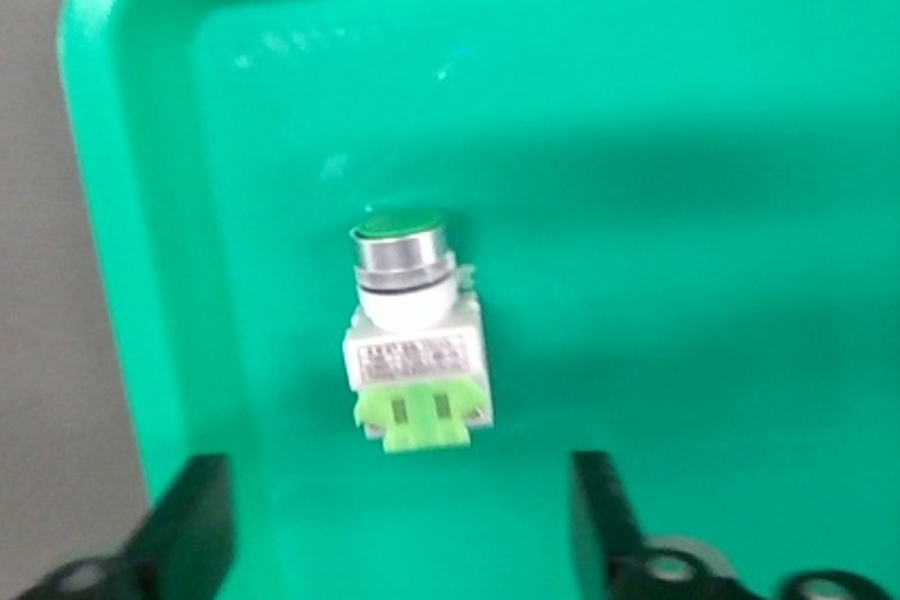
- Is the green tray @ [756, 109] inside 40 cm of the manipulator's finger tips?
- Yes.
